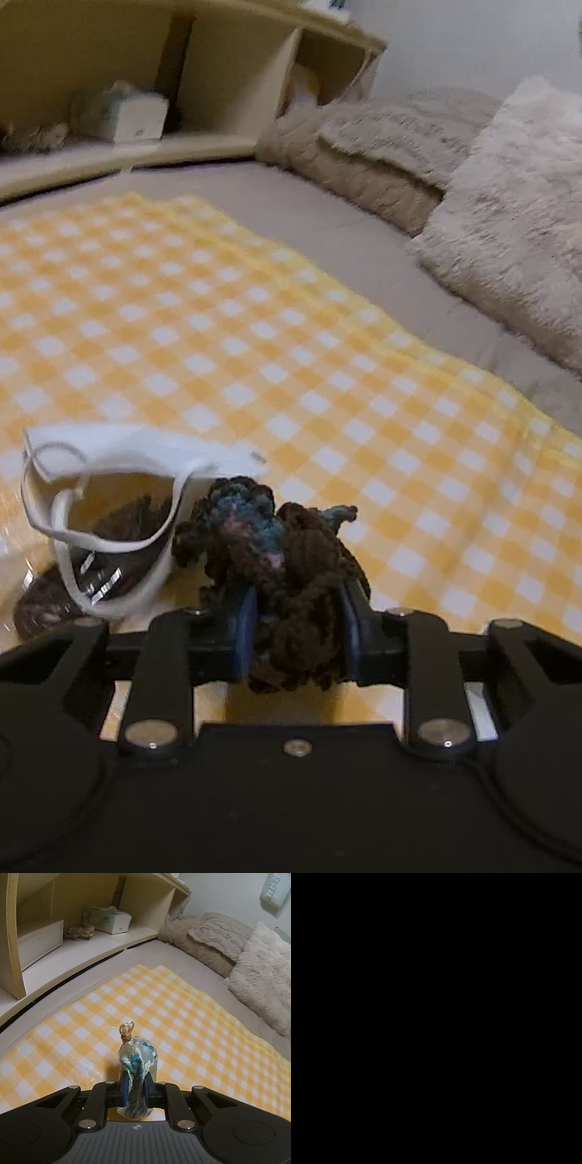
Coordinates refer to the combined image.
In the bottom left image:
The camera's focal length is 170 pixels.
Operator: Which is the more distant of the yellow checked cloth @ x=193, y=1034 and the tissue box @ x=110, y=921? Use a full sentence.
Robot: From the camera's viewpoint, the farther of the yellow checked cloth @ x=193, y=1034 and the tissue box @ x=110, y=921 is the tissue box.
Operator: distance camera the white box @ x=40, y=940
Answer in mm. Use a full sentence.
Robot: The camera is separated from the white box @ x=40, y=940 by 286 mm.
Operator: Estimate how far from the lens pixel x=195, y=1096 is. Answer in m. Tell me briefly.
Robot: The distance from the camera to pixel x=195, y=1096 is 0.083 m.
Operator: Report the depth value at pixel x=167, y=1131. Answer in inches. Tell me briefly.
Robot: Pixel x=167, y=1131 lies at roughly 2.1 in from the camera.
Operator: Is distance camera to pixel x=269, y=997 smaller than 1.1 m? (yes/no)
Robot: Yes.
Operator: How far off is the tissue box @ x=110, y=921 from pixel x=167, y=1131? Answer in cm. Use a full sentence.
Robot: Measured point to point, pixel x=167, y=1131 and the tissue box @ x=110, y=921 are 59.2 cm apart.
